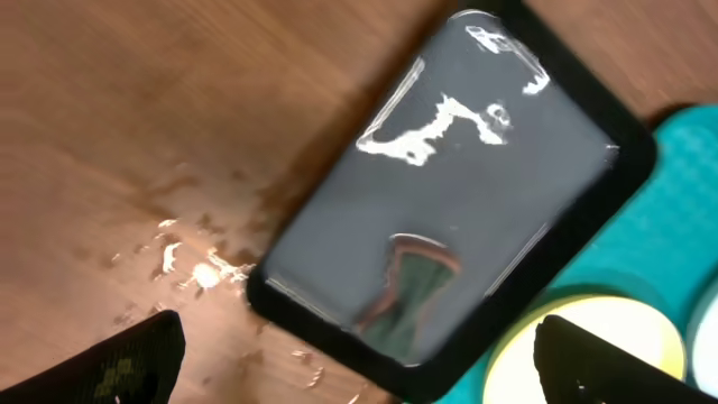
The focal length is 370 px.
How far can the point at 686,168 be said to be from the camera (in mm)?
297

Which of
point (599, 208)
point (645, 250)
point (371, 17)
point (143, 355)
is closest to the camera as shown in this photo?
point (143, 355)

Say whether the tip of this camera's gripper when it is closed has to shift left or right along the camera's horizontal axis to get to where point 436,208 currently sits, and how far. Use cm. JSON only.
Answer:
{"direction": "right", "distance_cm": 6.1}

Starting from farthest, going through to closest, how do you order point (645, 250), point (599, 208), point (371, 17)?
point (645, 250) → point (599, 208) → point (371, 17)

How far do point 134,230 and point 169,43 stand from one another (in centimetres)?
14.0

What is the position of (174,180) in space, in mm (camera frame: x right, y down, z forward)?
(-138, -17, 268)

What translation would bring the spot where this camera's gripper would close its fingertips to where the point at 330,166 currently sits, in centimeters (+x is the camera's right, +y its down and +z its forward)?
(-2.2, -6.1, 17.9)

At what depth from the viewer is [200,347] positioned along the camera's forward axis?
30.8 cm

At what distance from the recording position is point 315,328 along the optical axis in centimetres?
29.3

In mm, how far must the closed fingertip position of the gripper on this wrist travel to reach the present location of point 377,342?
232

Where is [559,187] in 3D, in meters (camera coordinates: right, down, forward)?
(0.159, -0.012, 0.291)

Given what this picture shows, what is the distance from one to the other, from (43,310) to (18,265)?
1.59 inches

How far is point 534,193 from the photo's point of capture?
29.0 cm

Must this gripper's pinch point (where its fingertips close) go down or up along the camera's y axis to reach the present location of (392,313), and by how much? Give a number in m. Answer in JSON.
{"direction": "down", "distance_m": 0.059}

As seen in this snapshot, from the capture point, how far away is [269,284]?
0.951ft

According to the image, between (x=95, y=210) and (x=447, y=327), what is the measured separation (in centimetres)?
29.5

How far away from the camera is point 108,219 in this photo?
0.272m

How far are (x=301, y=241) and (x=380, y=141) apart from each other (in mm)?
98

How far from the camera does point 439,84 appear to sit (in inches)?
10.28

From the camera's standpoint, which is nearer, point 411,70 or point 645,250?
point 411,70

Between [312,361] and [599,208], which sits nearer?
[599,208]

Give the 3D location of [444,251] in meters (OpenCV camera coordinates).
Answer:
(0.068, 0.040, 0.298)

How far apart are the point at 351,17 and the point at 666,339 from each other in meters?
0.392

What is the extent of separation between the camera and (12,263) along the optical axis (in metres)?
0.275

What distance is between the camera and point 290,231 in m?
0.281

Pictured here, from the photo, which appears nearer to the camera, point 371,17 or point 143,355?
point 143,355

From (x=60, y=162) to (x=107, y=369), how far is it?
261 millimetres
